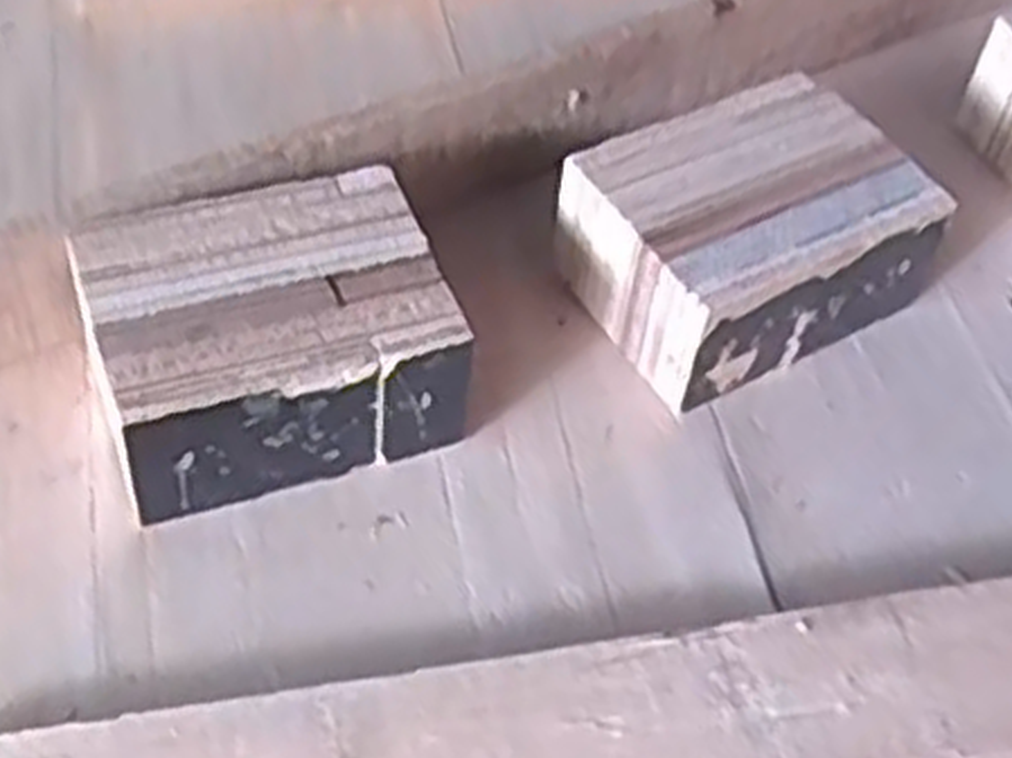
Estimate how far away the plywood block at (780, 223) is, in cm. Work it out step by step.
Edge pixels: (582, 305), (911, 158)
Real size ~ 14.1 cm
Apparent size = sqrt((911 - 582)**2 + (305 - 158)**2) = 360 px
Focal length ~ 1390 px
Depth = focal length * real size / apparent size = 1390 * 14.1 / 360 = 54.4 cm
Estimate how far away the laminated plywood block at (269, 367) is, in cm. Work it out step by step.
Edge pixels: (105, 380), (448, 287)
Real size ~ 12.6 cm
Apparent size = sqrt((448 - 105)**2 + (380 - 287)**2) = 355 px
Depth = focal length * real size / apparent size = 1390 * 12.6 / 355 = 49.3 cm
